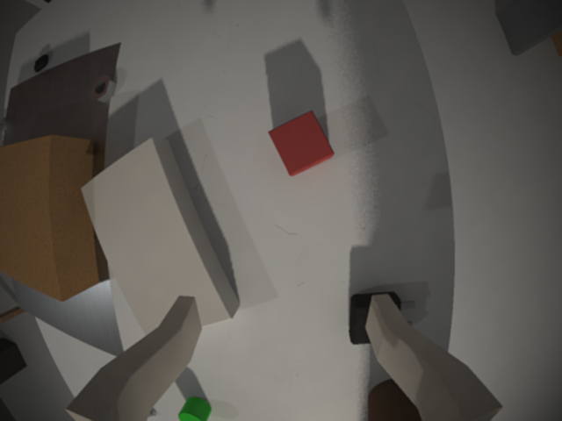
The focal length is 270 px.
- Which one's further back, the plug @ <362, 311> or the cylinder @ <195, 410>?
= cylinder
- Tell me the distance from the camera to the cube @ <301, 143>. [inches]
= 7.3
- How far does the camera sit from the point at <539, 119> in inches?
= 26.8
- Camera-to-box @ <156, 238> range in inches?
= 8.4
